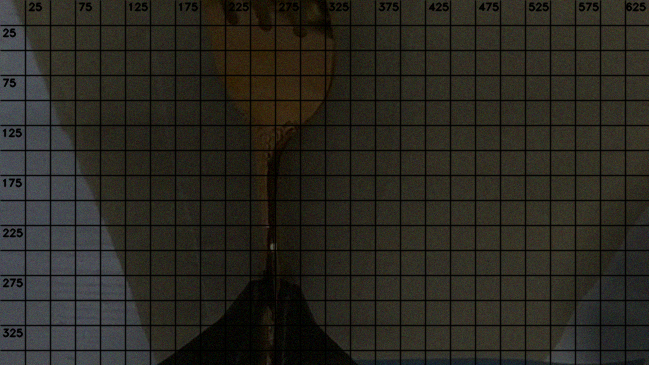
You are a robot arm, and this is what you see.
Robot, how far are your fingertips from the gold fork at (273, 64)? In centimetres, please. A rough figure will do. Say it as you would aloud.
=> Eight centimetres
